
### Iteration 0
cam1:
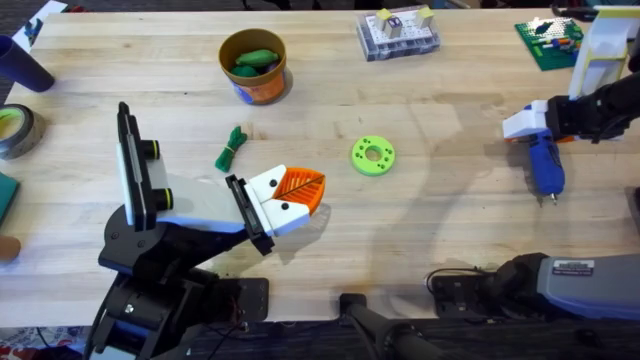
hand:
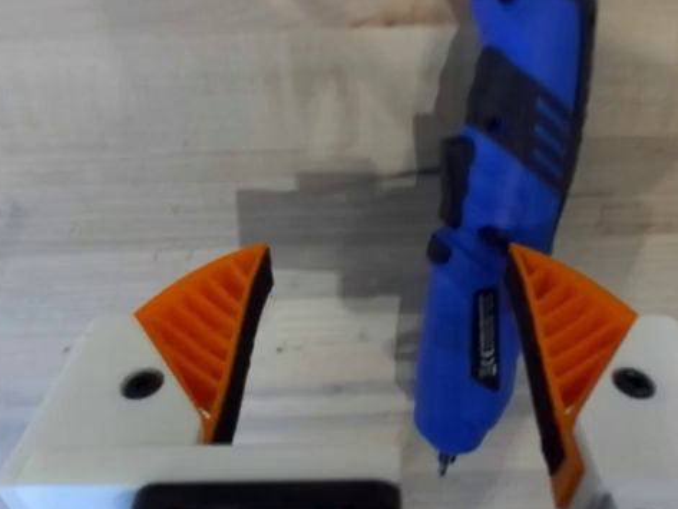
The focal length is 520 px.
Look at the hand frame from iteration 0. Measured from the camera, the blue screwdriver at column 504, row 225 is 18.6 cm away.

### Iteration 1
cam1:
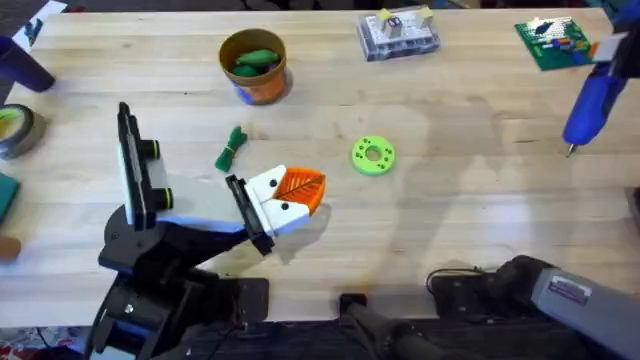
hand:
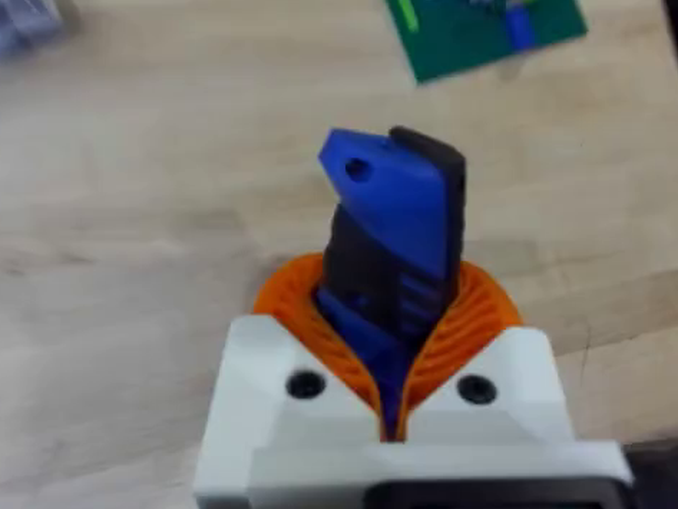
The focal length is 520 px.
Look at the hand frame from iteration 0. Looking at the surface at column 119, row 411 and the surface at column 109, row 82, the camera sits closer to the surface at column 119, row 411.
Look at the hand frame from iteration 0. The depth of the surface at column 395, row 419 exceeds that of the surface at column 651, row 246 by 5.0 cm.
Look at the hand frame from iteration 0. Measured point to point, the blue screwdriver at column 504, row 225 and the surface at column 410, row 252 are 6.3 cm apart.
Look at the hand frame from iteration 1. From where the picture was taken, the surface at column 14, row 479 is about 35.6 cm away.
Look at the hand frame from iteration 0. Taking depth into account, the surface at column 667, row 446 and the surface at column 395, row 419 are 19.9 cm apart.
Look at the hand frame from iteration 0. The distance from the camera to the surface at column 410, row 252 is 24.2 cm.
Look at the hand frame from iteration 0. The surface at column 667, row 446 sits 9.2 cm from the camera.
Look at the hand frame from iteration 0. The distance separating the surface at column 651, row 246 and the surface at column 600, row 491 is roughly 17.9 cm.
